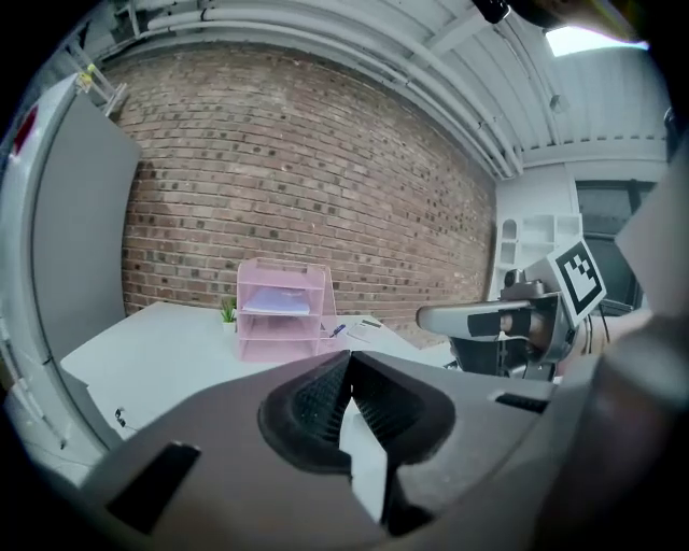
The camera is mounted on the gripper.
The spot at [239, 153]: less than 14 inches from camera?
No.
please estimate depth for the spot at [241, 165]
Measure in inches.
24.2 inches.
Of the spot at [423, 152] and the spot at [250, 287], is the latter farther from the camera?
No.
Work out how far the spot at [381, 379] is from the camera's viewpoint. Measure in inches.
3.0 inches.
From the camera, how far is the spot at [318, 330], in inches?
18.3 inches.
